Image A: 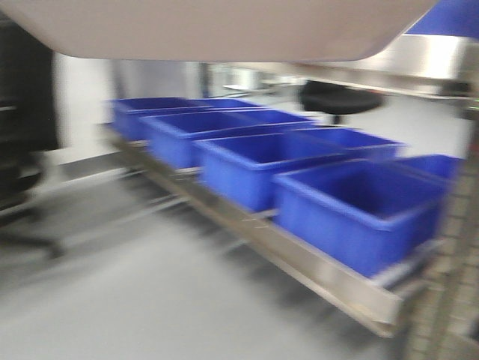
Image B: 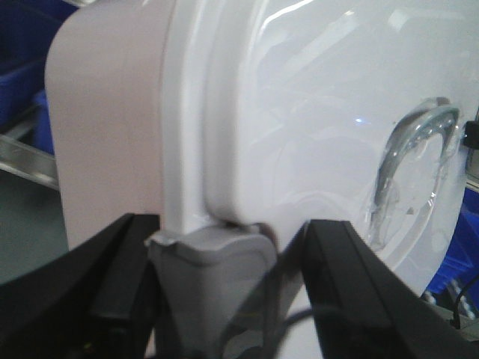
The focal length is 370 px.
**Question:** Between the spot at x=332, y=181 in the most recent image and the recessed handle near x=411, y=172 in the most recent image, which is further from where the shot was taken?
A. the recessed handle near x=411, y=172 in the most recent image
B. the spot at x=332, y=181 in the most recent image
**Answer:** A

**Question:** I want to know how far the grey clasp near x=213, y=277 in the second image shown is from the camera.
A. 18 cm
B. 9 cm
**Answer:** B

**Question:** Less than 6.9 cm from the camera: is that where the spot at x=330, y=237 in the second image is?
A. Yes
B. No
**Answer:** B

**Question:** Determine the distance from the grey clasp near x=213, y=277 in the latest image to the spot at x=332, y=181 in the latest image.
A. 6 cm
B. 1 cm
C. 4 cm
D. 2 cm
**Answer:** A

